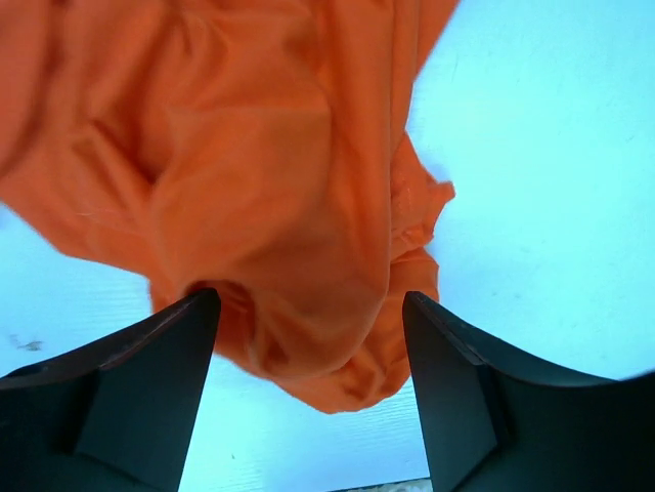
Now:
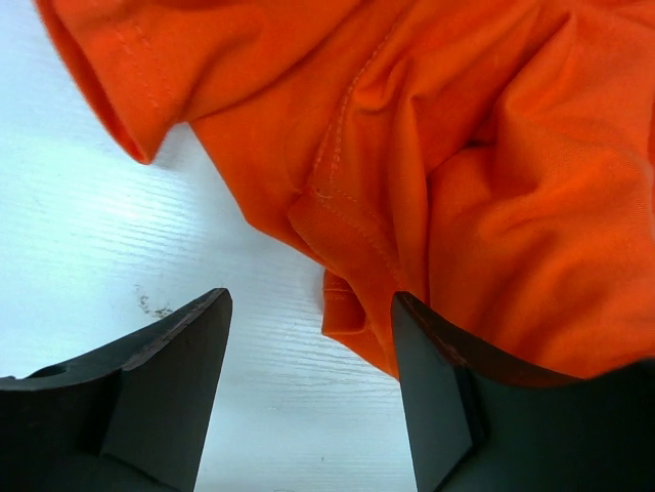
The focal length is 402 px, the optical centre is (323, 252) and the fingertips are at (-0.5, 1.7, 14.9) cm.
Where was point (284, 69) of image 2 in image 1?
[20, 127]
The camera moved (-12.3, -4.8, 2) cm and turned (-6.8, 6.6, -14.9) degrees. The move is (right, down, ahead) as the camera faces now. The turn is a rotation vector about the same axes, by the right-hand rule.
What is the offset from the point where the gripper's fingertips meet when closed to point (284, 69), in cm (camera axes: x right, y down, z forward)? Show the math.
Same point in image 1: (20, 127)
Lens distortion: small
Corrected for the turn = (20, 127) rotated by (6.8, -6.6, 14.9) degrees = (-24, -38)
Parallax in x = -24 - 284 = -308 px
Pixels from centre = -24 - 323 = -347 px
Depth = (focal length × move right - pixels from centre × move ahead) / parallax = (402 × (-12.3) - (-347) × 2) / (-308) = (-4944.6 - (-694)) / (-308) = -4250.6 / (-308) = 13.8 cm
Right of the camera = (x - centre x) × depth / focal length = (284 - 323) × 13.8 / 402 = -1.3 cm
Down from the camera = (y - centre y) × depth / focal length = (69 - 252) × 13.8 / 402 = -6.3 cm
From the fingertips = (right, down, depth) - fingertips = (-1.3, -6.3, 13.8) - (-0.5, 1.7, 14.9) = (-0.8, -8.0, -1.1) cm
Between the fingers? no
